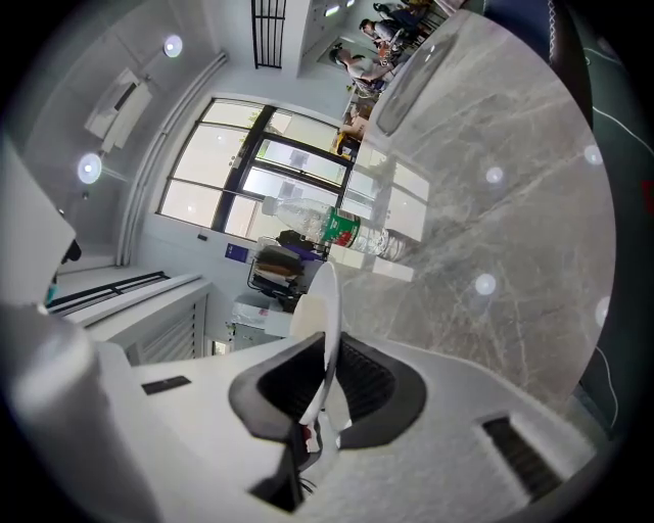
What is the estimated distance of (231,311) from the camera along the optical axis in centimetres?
304.4

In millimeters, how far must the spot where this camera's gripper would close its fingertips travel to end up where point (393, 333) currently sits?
153

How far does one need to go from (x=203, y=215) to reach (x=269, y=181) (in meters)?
1.744

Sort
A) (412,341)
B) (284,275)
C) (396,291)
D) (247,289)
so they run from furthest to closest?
(247,289) > (284,275) > (396,291) > (412,341)

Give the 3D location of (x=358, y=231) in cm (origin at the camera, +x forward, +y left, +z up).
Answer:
(26.3, -5.0, 4.7)

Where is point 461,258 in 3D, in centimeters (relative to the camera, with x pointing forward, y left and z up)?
(14.0, -14.5, -0.1)

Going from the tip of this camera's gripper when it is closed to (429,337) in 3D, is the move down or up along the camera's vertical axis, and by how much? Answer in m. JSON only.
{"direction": "down", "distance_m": 0.040}

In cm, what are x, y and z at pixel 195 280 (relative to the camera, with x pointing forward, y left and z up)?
(262.3, 278.8, -45.9)

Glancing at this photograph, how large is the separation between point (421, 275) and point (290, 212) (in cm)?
21.7

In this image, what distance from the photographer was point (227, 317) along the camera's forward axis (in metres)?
3.031

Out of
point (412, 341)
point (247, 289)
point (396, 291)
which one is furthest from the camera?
point (247, 289)

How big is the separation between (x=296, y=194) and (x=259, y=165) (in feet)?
3.880

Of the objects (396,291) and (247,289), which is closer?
(396,291)

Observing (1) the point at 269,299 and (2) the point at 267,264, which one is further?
(1) the point at 269,299

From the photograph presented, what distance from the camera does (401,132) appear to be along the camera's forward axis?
0.309 meters

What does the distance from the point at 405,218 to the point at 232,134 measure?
15.850ft

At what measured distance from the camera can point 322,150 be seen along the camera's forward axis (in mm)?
3381

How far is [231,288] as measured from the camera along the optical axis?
9.864 feet

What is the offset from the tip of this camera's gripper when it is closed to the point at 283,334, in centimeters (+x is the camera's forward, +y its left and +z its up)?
(266.0, 88.3, -142.9)

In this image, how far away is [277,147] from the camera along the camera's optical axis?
3.233 m

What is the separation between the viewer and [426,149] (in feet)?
0.715

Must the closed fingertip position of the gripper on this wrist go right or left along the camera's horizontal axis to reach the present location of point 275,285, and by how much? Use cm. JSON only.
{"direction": "left", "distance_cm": 101.1}

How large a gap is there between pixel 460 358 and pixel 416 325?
6.9cm

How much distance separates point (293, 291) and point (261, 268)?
77.6 cm

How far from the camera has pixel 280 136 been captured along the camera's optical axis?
3148 mm

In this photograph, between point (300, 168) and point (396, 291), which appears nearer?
point (396, 291)

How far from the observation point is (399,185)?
287 millimetres
